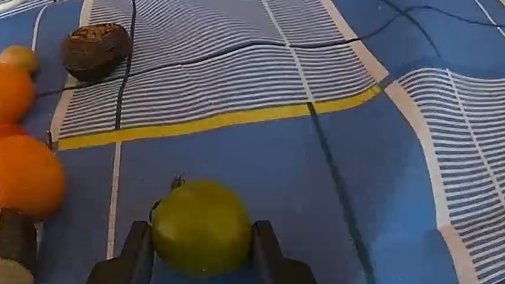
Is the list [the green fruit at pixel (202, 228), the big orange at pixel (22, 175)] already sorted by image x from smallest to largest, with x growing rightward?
no

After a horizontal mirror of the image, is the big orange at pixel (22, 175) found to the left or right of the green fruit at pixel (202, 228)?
right

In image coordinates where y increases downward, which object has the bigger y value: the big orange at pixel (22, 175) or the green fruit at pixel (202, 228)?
the green fruit

